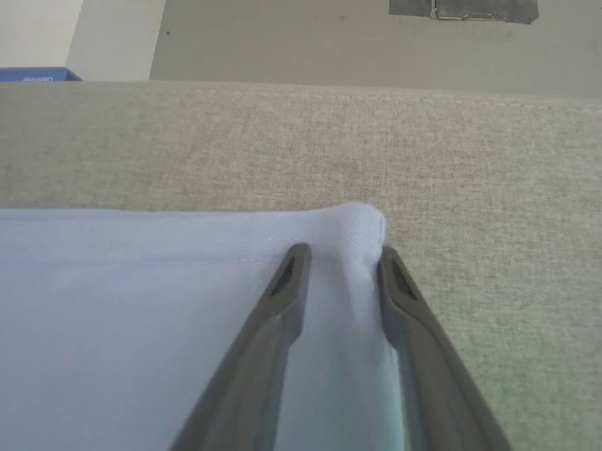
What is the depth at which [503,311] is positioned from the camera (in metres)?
0.122

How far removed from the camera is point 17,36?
45.9cm

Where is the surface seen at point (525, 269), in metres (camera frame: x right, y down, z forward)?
(0.098, 0.019, 0.125)

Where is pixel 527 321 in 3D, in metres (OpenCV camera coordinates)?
(0.094, 0.040, 0.119)

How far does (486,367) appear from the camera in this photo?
0.377 ft

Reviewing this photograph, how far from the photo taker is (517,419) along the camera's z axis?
4.30 inches

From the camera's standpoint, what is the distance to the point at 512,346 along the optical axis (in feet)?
0.378

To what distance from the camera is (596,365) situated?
0.358 feet

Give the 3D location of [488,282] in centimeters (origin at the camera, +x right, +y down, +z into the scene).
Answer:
(8.0, 2.5, 12.5)

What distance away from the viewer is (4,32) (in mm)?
466

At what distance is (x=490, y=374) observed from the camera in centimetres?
11.4

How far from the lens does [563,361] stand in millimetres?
114
